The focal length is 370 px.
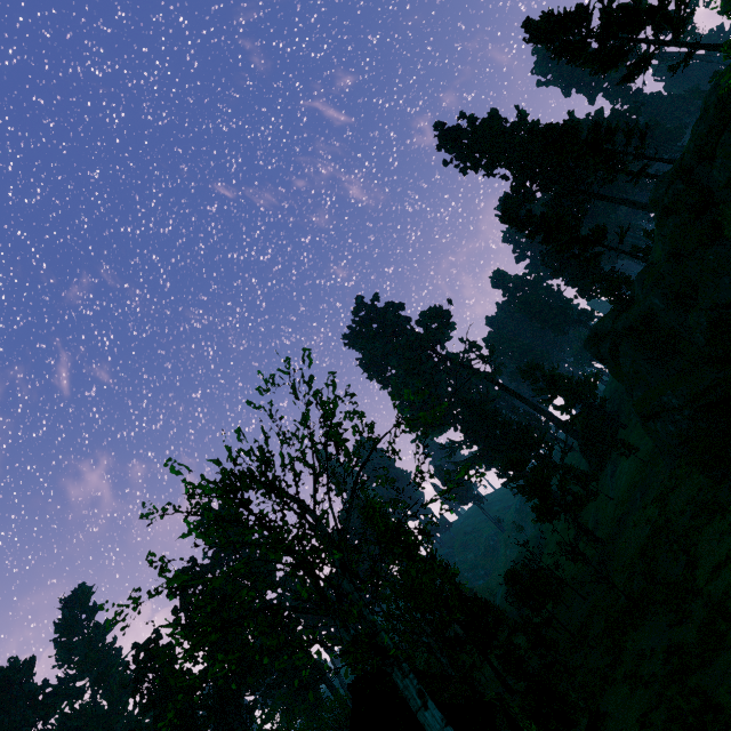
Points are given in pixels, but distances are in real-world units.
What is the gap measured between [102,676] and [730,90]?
415 ft

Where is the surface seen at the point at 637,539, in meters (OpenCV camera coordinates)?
(20.33, 13.00, 27.28)

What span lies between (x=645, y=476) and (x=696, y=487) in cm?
1266

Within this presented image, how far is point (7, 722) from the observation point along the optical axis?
73000 millimetres

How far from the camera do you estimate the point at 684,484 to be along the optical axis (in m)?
23.9

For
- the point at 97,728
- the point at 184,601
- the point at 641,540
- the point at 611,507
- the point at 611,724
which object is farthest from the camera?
the point at 97,728

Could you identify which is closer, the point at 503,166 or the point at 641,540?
the point at 641,540

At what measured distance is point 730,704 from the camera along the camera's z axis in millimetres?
7504

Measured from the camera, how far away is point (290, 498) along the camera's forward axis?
1517 cm

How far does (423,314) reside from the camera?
71562 millimetres

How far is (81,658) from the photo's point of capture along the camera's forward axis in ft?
255

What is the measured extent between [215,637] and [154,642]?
224 ft

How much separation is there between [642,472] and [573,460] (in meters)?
49.2

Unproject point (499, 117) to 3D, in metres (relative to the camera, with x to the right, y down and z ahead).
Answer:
(21.29, -39.40, 57.97)

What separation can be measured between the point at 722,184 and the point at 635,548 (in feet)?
80.6

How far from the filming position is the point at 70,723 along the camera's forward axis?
71.1m

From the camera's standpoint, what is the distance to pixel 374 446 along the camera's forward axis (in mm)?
15812

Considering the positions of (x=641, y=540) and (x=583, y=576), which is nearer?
(x=641, y=540)

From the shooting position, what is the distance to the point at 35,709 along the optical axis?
75188mm

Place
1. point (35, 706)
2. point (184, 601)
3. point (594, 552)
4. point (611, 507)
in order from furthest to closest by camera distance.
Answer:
1. point (35, 706)
2. point (184, 601)
3. point (594, 552)
4. point (611, 507)

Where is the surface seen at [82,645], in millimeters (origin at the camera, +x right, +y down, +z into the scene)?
(-61585, 61087, 79625)

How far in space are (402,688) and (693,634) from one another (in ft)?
38.9
